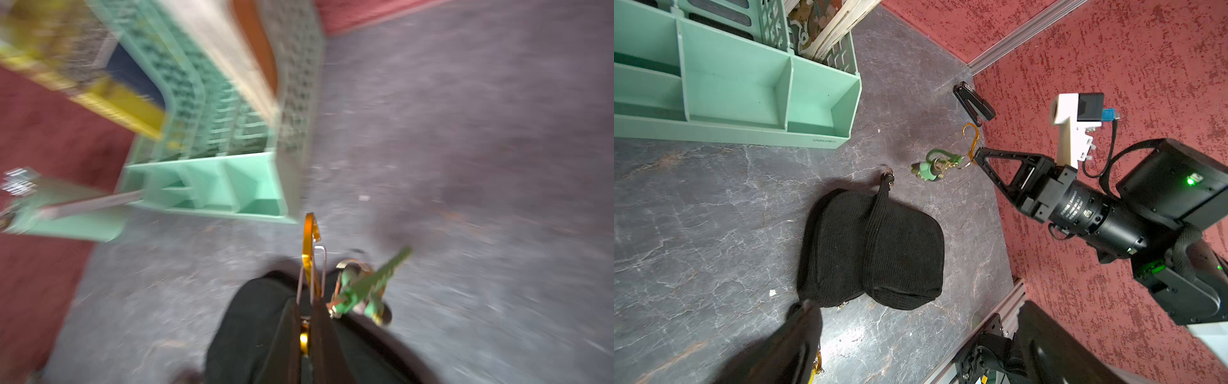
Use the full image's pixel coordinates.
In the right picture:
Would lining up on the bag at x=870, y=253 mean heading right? No.
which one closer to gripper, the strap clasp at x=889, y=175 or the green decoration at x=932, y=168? The green decoration.
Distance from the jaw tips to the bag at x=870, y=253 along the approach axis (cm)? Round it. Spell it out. Sixteen centimetres.
